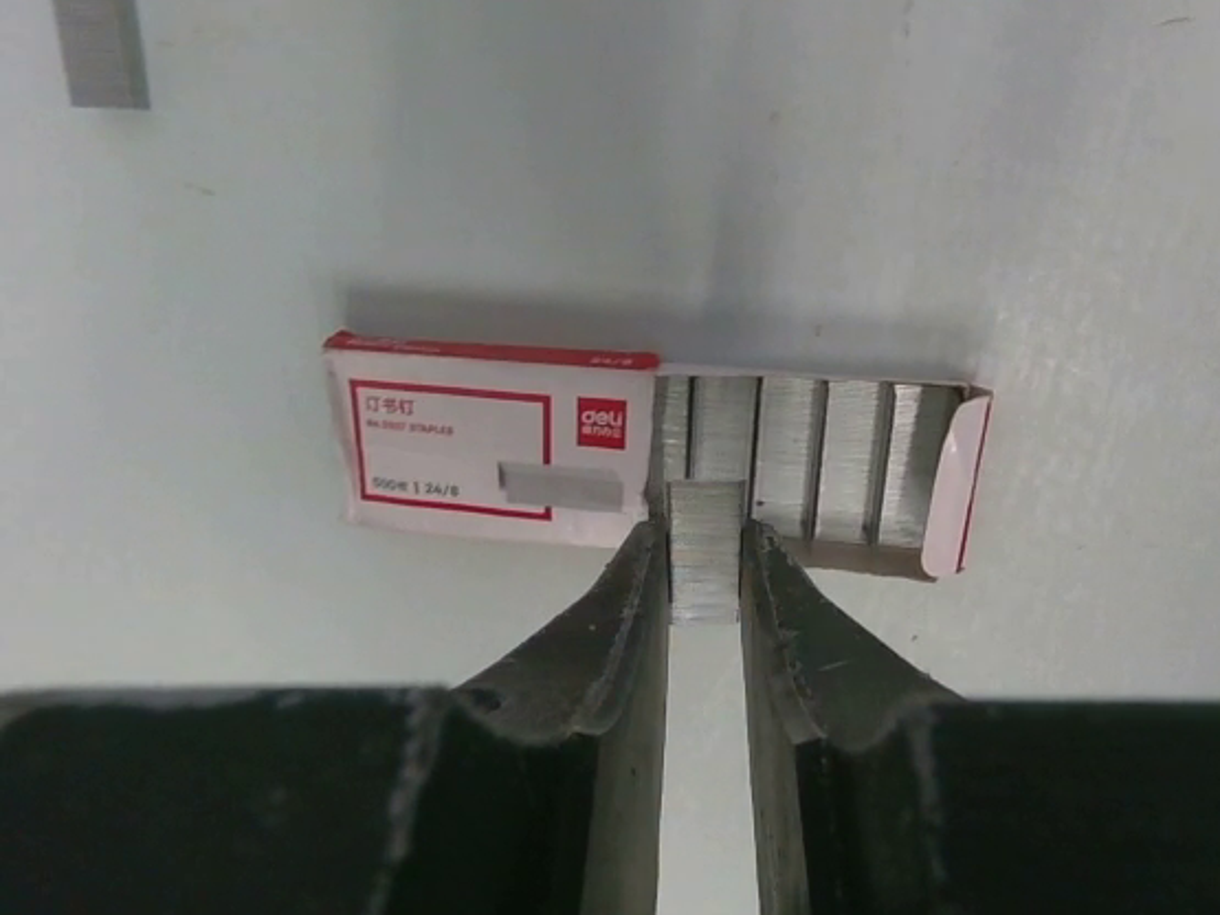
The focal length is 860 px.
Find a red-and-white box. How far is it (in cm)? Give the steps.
Pixel: (471, 441)
Edges: (338, 430), (650, 451)
Apparent size = √((650 - 338)² + (451 - 430)²) = 313 px
Real size ≈ 6.5 cm
Distance = focal length × real size / apparent size = 860 × 6.5 / 313 = 17.9 cm
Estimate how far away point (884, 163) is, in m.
0.16
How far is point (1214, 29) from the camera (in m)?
0.14
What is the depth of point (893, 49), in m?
0.15
